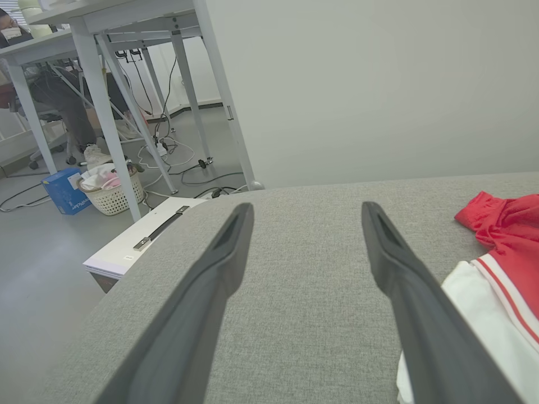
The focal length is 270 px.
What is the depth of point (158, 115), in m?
2.607
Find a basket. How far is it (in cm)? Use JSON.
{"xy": [108, 200], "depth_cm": 121.6}
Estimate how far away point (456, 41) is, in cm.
48.7
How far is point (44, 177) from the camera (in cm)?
195.2
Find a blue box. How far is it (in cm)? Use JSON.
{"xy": [70, 200], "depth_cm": 132.6}
